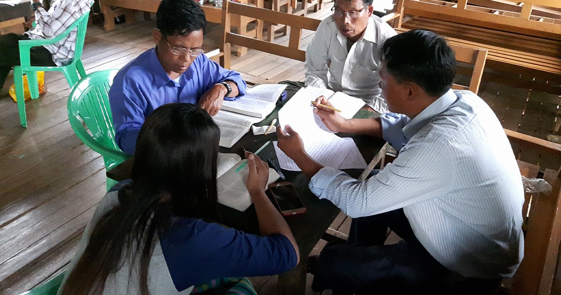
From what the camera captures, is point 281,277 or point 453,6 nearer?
point 281,277

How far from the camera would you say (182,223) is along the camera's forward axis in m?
0.86

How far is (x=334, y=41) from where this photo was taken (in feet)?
7.10

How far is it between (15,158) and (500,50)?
349cm

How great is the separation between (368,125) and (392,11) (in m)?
1.98

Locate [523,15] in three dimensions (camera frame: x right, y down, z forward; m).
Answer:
(1.88, -1.01, 3.24)

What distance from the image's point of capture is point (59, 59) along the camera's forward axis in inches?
117

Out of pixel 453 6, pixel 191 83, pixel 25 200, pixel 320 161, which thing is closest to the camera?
pixel 320 161

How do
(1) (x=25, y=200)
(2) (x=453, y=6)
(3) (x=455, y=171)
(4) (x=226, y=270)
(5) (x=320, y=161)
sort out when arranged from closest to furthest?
1. (4) (x=226, y=270)
2. (3) (x=455, y=171)
3. (5) (x=320, y=161)
4. (1) (x=25, y=200)
5. (2) (x=453, y=6)

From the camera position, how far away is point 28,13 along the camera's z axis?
121 inches

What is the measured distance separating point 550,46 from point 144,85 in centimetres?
330

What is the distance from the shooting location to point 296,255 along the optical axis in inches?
37.9

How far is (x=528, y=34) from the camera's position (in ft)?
11.7

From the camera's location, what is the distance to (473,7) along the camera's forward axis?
3.61 meters

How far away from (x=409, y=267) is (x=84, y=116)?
1.37 metres

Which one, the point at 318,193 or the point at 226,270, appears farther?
the point at 318,193

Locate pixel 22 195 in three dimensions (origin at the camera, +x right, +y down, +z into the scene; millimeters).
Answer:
(-1390, 260, 2260)

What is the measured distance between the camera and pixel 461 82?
4094 mm

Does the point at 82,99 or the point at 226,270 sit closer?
the point at 226,270

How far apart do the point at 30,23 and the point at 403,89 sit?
3521 millimetres

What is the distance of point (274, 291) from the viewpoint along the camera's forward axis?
5.80 ft

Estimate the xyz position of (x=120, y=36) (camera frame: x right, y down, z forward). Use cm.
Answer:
(-184, -128, 485)

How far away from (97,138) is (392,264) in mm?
1317
